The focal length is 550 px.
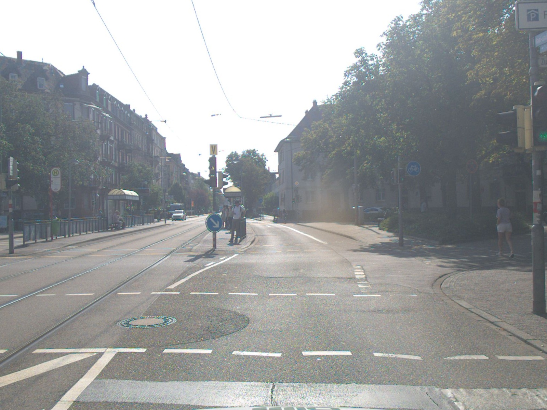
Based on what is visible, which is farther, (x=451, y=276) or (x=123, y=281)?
(x=451, y=276)

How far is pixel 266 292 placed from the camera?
9988 millimetres

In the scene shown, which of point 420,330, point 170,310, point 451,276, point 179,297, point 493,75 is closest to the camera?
point 420,330

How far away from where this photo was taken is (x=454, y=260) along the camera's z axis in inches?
620

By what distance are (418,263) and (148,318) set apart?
9306 millimetres

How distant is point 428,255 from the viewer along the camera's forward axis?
17144 millimetres

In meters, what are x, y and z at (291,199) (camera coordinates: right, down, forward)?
(2.48, -0.80, 76.15)

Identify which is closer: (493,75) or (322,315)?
(322,315)

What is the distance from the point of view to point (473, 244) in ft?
70.5

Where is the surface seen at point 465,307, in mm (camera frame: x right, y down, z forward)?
(2971, 1513, 8586)

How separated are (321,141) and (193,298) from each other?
219 feet

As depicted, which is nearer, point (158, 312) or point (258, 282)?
point (158, 312)

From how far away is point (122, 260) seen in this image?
16929 millimetres

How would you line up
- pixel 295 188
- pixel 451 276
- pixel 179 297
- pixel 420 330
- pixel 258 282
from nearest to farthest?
pixel 420 330, pixel 179 297, pixel 258 282, pixel 451 276, pixel 295 188

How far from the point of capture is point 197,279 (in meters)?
11.9

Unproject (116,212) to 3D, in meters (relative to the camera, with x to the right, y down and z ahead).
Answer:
(-11.62, 0.55, 40.80)

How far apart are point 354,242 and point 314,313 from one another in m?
17.6

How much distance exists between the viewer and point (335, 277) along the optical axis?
12.4 meters

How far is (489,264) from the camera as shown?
14.3 m

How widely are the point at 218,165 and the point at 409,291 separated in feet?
39.0

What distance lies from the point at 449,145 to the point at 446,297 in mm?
17557

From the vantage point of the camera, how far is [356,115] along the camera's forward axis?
27.5 m

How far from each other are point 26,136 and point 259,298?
41.2 m
